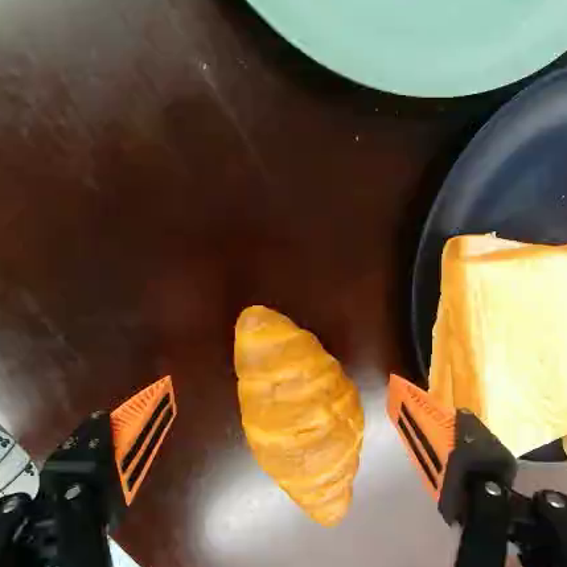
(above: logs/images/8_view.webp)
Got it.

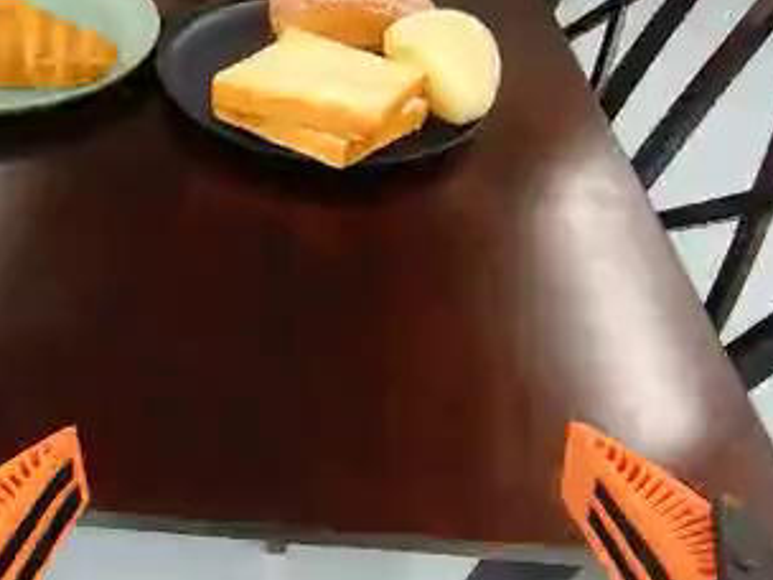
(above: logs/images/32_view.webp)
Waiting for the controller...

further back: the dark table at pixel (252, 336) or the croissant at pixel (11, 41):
The croissant.
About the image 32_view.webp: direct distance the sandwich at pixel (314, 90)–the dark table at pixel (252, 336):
7 in.
